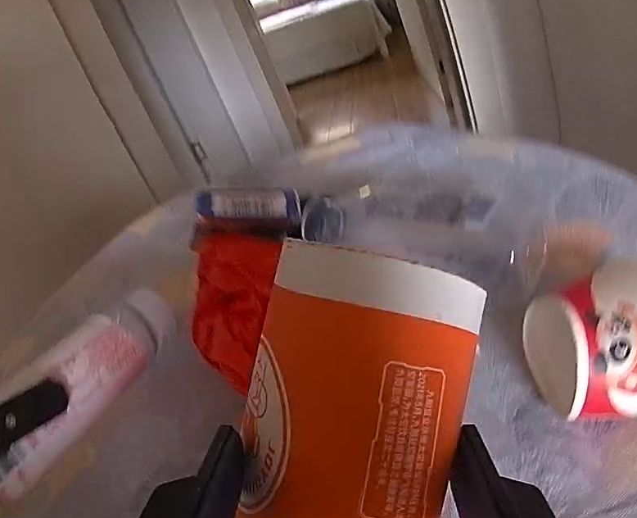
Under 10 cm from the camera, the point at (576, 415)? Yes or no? No.
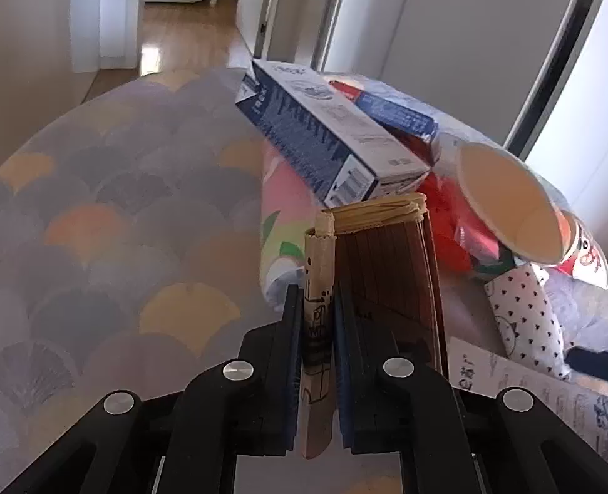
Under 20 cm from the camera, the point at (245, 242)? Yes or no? No.
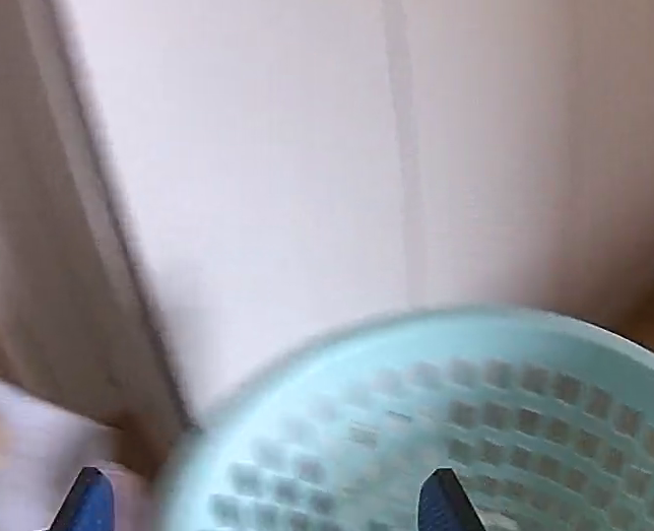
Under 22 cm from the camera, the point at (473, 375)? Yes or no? No.
